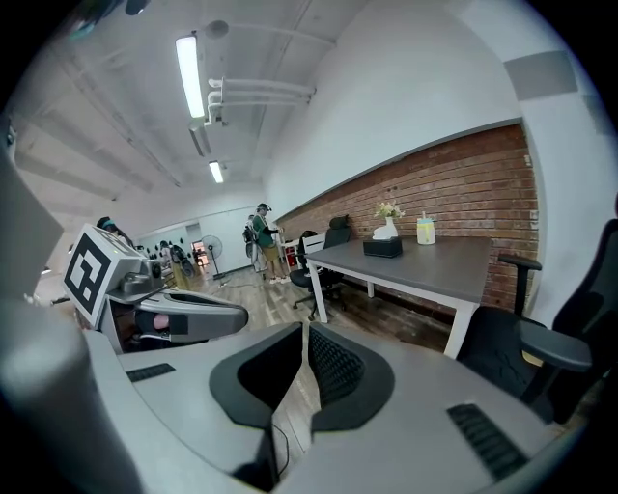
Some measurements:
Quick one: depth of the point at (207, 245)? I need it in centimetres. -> 420.9 cm.
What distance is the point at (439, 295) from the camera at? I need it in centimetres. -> 37.7 cm.
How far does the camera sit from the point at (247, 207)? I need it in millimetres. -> 4633 mm.
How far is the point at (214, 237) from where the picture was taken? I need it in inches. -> 168.5 in.
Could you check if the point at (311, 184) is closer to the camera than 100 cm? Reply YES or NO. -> NO.
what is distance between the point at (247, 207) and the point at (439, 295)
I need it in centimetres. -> 516.3 cm.
